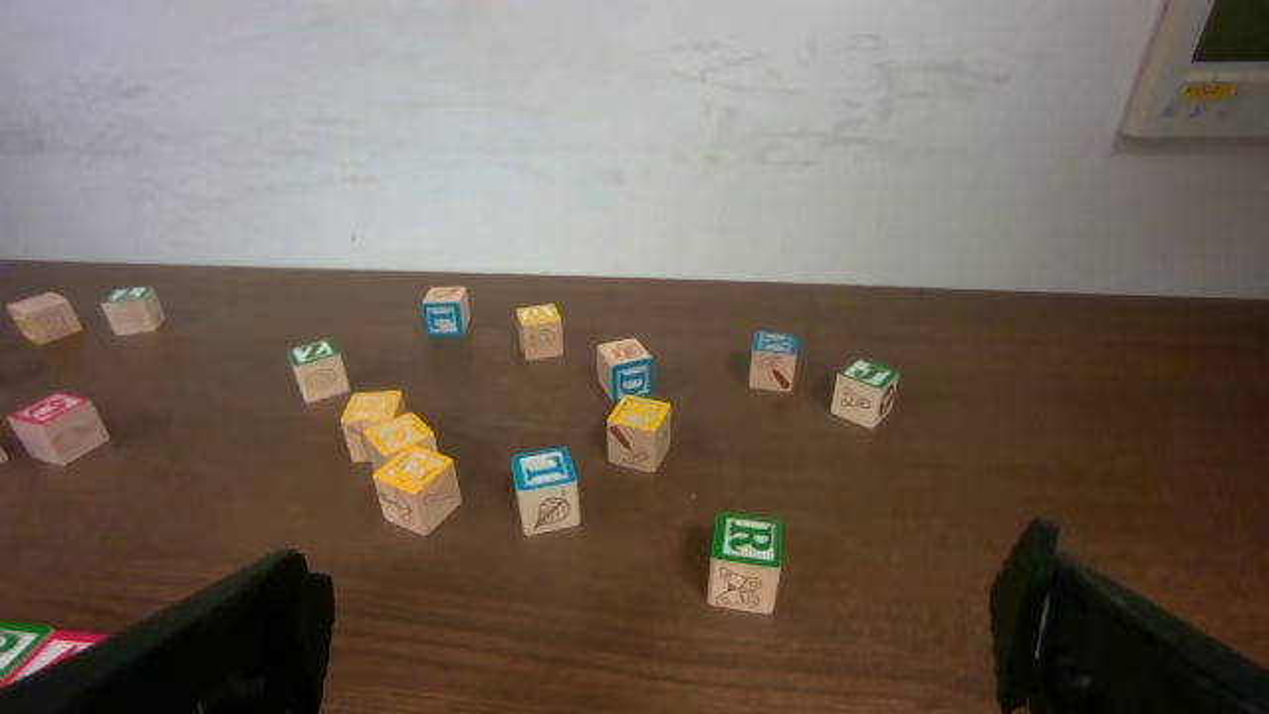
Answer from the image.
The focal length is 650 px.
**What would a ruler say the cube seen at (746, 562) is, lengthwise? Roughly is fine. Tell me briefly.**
42 mm or so.

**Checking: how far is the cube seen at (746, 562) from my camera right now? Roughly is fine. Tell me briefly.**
Depth: 279 mm.

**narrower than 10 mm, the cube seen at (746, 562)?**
No

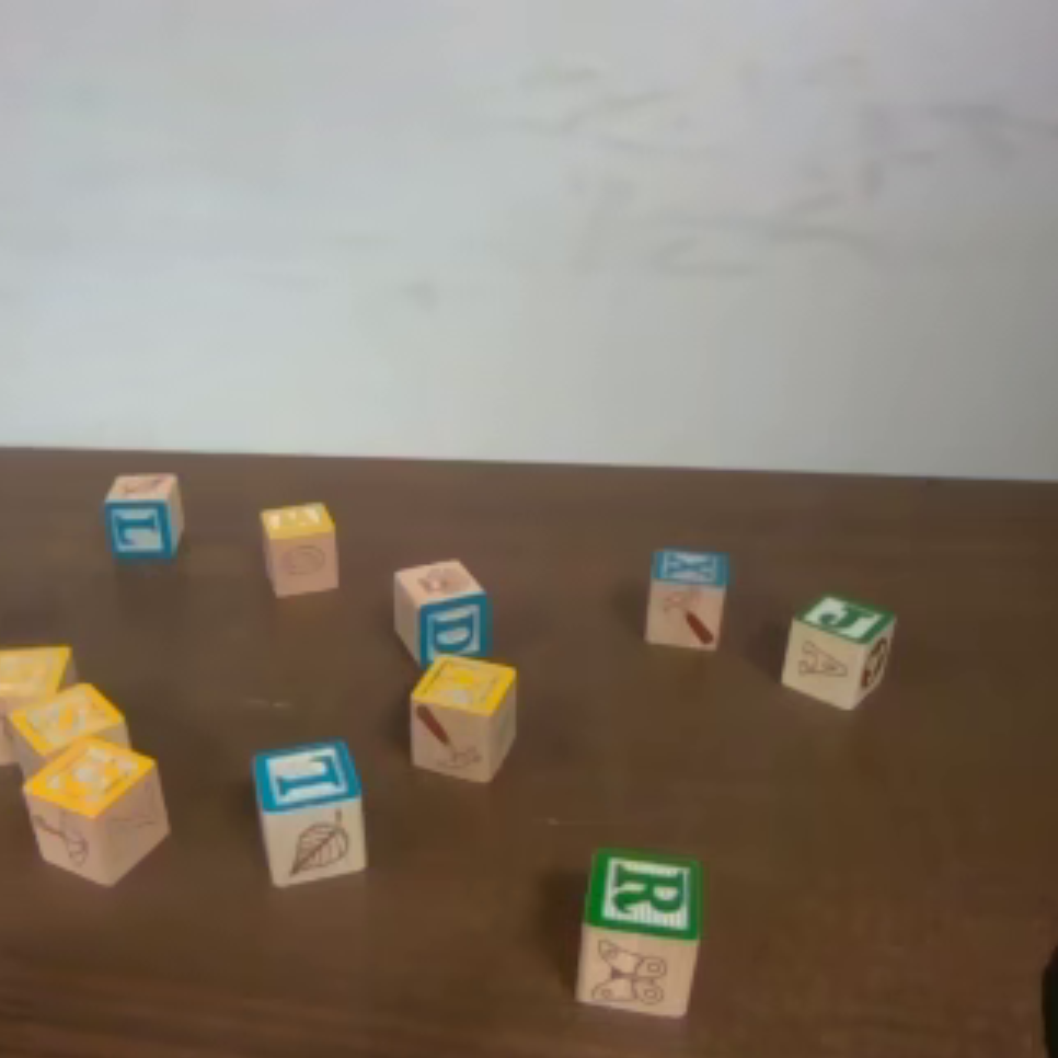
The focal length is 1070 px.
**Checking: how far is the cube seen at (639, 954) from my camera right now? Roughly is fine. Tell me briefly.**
Depth: 282 mm.

